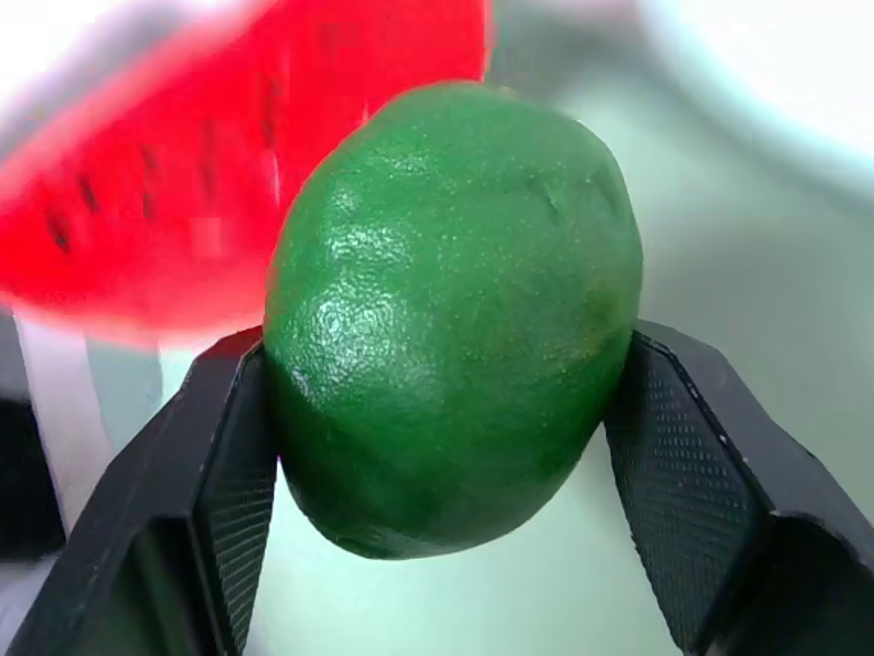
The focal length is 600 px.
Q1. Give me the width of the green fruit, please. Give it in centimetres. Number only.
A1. 4.8

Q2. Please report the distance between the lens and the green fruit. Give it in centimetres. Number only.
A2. 7.0

